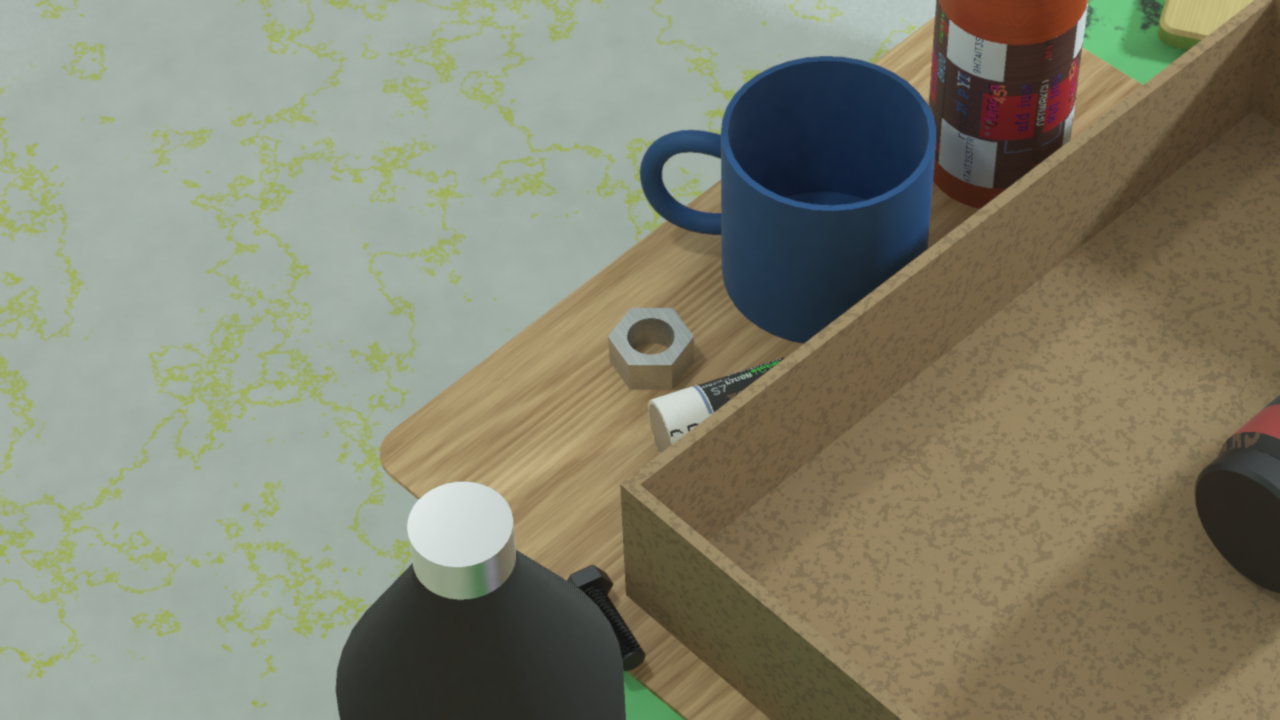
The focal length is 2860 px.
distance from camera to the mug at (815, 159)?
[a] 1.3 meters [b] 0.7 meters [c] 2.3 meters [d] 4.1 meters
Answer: a
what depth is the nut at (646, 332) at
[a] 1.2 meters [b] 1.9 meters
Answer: a
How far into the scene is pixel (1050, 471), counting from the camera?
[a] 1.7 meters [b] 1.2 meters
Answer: b
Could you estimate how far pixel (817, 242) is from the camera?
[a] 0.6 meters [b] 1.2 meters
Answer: b
